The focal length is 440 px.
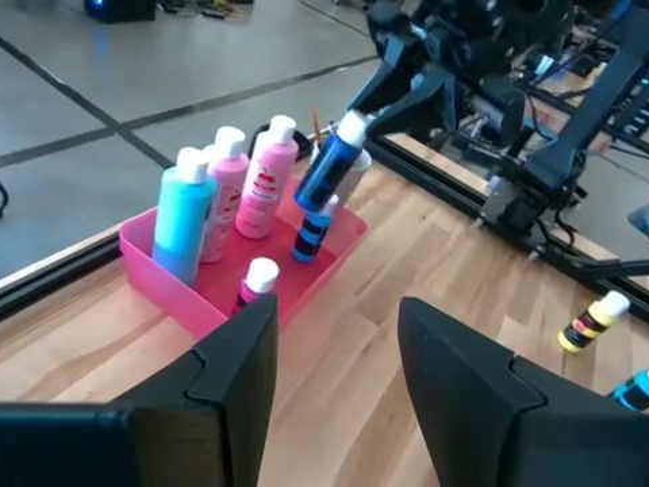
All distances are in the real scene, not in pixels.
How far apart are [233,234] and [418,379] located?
0.498 metres

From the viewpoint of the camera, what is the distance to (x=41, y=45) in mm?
2535

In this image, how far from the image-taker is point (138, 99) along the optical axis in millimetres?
2439

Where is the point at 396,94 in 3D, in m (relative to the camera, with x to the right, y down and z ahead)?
(0.065, -0.136, 0.403)

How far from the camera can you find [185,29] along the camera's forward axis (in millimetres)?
3462

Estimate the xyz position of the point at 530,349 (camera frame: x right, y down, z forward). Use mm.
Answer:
(276, 143, 601)

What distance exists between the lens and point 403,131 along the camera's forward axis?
38.3 cm

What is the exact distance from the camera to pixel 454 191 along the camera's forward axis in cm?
85.1

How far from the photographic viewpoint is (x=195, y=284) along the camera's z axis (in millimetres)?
488

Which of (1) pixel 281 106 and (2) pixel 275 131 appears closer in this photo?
(2) pixel 275 131

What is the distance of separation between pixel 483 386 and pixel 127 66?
10.260 ft

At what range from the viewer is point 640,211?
2.015 metres

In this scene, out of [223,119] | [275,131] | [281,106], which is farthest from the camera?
[281,106]

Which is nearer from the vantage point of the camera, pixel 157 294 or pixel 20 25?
pixel 157 294

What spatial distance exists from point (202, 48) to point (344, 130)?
336.4 centimetres

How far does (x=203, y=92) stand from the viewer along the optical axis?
275.5 cm

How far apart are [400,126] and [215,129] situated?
2256mm
